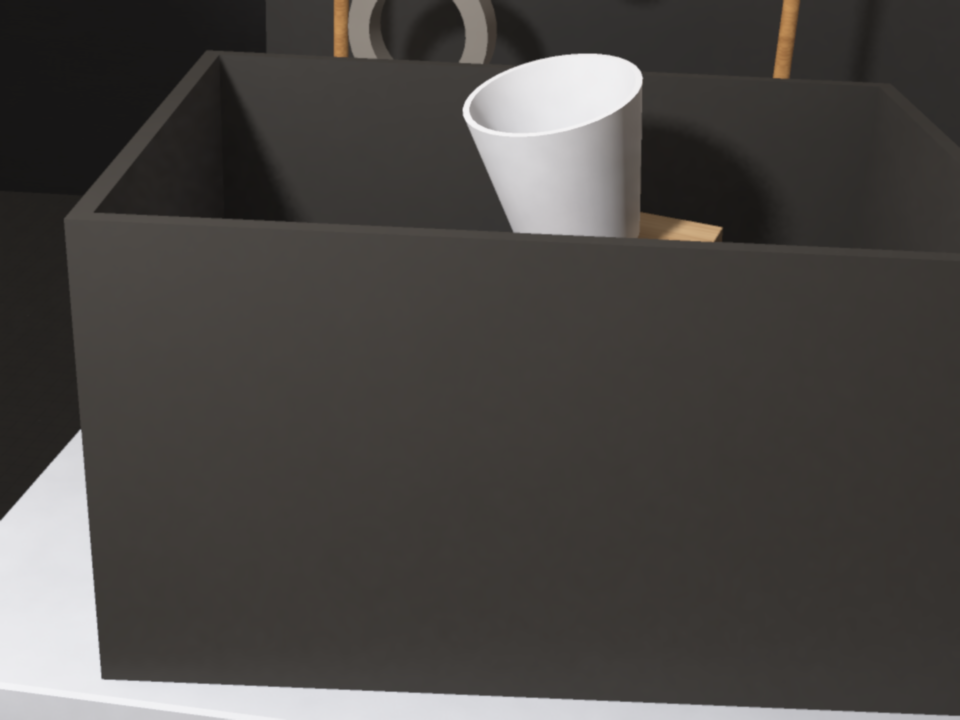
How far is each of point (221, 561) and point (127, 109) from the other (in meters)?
3.614

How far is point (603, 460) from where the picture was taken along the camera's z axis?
587mm

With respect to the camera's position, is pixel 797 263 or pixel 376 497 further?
pixel 376 497

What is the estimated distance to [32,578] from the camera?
2.316 ft

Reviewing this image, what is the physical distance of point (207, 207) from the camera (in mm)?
794

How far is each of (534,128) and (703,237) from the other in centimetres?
10.6

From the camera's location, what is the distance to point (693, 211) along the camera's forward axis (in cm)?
84.6

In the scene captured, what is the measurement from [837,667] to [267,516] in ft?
0.863

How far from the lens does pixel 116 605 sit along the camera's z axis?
61.9 centimetres

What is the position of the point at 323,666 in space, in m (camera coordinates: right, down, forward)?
(-0.071, 0.138, 0.632)

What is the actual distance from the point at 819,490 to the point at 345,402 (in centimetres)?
20.3

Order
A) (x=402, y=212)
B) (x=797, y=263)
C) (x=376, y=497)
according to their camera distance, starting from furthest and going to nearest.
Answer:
(x=402, y=212) > (x=376, y=497) > (x=797, y=263)

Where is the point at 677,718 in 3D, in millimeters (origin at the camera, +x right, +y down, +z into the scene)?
(89, 161, 630)

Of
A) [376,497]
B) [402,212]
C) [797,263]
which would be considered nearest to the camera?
[797,263]

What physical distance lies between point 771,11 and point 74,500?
0.686 meters

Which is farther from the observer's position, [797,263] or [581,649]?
[581,649]

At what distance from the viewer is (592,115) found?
73.2 cm

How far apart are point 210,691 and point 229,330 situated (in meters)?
0.176

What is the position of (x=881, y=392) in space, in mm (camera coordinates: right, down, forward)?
(164, 13, 573)

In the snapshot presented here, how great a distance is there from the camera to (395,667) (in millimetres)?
632

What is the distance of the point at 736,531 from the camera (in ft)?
1.971

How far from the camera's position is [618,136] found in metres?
0.669
